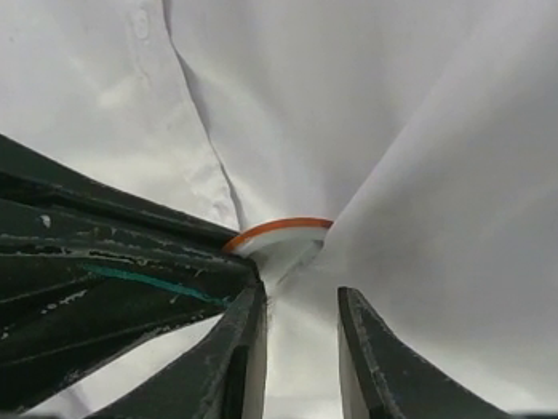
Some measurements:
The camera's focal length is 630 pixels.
The brooch at x=279, y=232 appears at a camera distance of 5.8 in.
Pixel x=547, y=232 appears at a camera distance of 5.5 in.
The camera is separated from the raised cloth at x=522, y=147 by 5.3 in.
